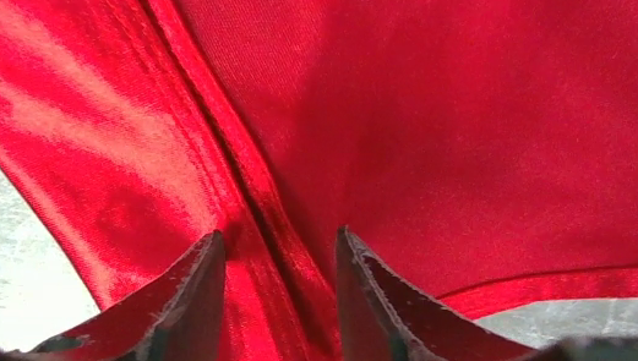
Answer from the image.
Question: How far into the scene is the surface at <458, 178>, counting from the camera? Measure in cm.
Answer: 14.9 centimeters

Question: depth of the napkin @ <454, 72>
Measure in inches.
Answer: 5.5 inches

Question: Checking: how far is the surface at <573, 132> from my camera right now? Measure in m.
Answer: 0.145 meters

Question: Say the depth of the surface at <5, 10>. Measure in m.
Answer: 0.125 meters

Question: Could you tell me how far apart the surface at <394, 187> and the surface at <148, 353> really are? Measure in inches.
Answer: 3.7 inches

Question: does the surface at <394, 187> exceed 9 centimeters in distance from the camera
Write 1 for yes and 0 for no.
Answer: 1

